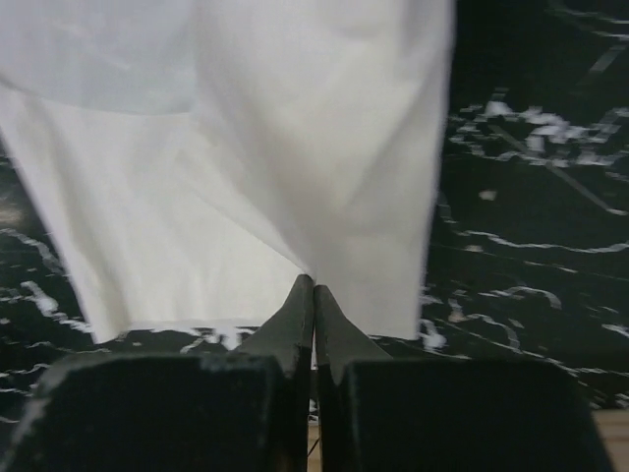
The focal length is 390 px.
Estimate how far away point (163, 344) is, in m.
0.215
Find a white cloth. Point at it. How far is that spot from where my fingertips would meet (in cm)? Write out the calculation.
Where the fingertips would meet: at (313, 290), depth ≈ 14.9 cm
White cloth: at (210, 151), depth ≈ 16.8 cm
Forward = object depth - fingertip depth = 16.8 - 14.9 = 1.9 cm
Right of the fingertips ≈ -4.5 cm
Down from the fingertips ≈ -5.8 cm
Straight-line distance = √(forward² + right² + down²) = √(1.9² + (-4.5)² + (-5.8)²) = 7.6 cm
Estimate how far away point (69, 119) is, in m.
0.165
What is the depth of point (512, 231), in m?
0.180
